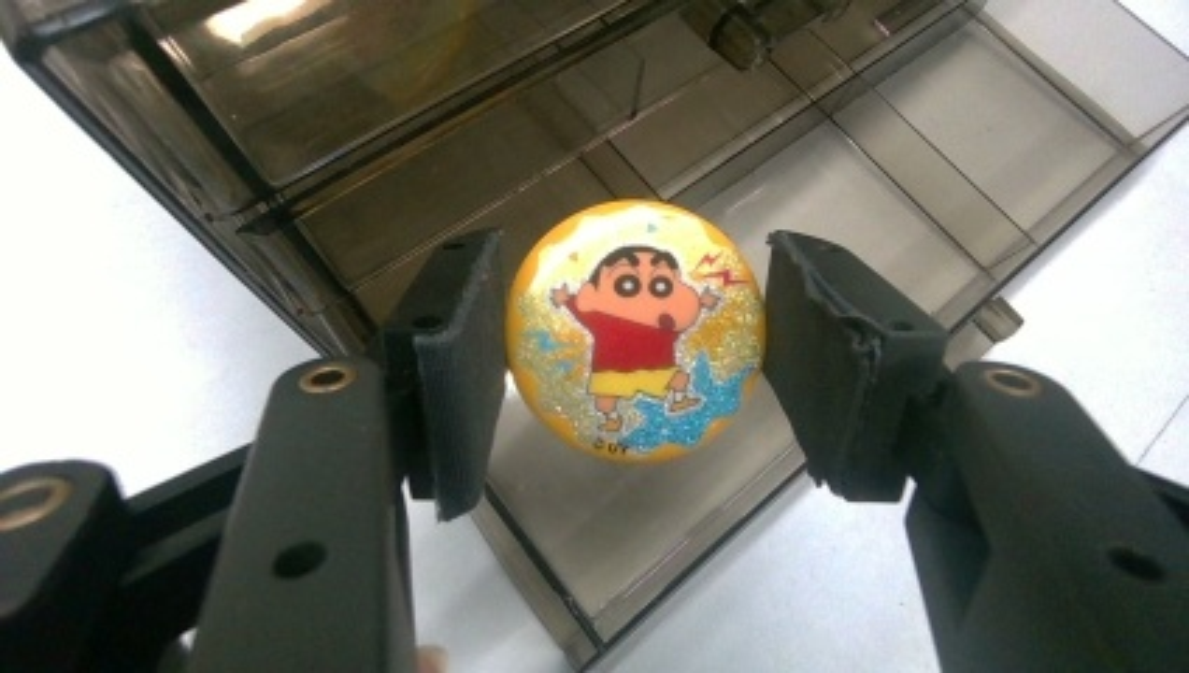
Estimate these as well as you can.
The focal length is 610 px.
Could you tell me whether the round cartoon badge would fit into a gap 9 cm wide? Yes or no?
Yes.

